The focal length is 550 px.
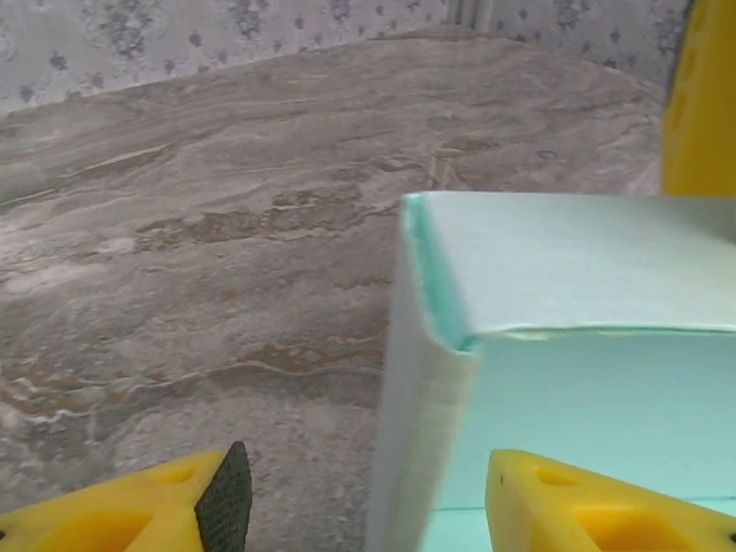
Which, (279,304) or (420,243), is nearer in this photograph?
(420,243)

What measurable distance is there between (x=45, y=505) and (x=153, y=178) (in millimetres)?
257

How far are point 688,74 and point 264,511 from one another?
16.2 cm

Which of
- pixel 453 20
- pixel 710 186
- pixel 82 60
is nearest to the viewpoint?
pixel 710 186

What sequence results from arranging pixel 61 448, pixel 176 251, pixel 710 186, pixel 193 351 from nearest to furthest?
pixel 710 186 < pixel 61 448 < pixel 193 351 < pixel 176 251

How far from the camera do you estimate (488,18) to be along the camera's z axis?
26.92 inches

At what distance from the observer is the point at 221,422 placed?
17.6cm

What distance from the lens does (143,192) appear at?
11.31 inches

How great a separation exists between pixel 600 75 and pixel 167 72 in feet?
1.291

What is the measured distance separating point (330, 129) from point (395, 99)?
8.2 centimetres

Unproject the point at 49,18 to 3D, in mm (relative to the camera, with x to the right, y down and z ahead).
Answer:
(-230, -185, 382)

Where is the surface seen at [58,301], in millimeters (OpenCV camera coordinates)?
(-125, 10, 215)

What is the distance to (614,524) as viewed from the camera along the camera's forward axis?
0.071 m

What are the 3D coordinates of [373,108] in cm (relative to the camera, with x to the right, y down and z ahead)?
(0.4, -12.4, 40.4)

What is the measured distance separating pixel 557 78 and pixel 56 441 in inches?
18.97

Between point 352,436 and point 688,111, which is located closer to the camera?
point 688,111

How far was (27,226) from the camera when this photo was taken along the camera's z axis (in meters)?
0.255

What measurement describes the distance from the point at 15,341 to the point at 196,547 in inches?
6.64

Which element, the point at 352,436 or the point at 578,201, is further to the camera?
the point at 352,436

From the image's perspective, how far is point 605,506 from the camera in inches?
2.76

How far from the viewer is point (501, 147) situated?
36.4 centimetres

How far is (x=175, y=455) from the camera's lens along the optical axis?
0.542 feet

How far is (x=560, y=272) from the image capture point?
0.079 m
